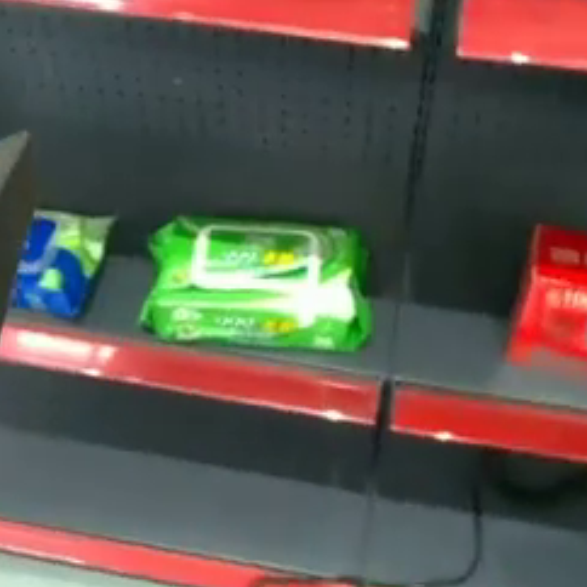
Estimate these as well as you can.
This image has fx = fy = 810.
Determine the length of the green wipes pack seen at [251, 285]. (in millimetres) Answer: 184
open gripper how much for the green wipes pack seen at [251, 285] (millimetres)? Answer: 113
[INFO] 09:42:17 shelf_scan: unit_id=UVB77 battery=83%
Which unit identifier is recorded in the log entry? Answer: UVB77
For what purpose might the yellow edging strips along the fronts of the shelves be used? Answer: The edging strips are red, not yellow.
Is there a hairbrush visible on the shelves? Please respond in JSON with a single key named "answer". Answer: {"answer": "no"}
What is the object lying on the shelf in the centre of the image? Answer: A green pack of wipes
